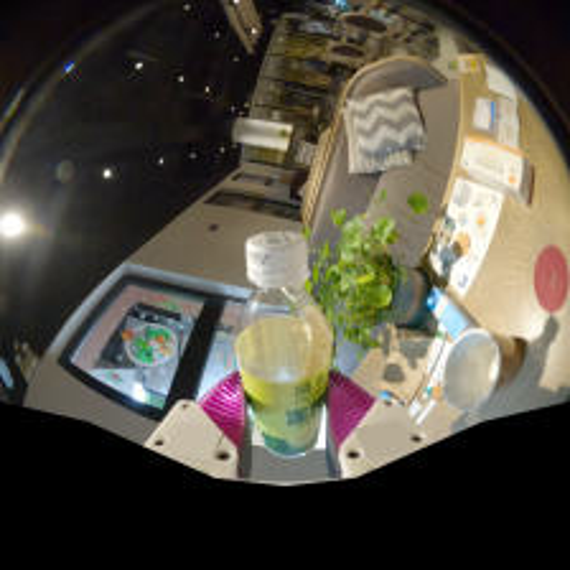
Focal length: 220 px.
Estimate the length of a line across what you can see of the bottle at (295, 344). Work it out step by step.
True span ≈ 4.6 cm
Edge pixels: (235, 344), (332, 344)
Span in pixels = 332 − 235 = 97 px
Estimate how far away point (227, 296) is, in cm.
185.0
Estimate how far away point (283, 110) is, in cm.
445.0
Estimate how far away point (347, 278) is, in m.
0.364
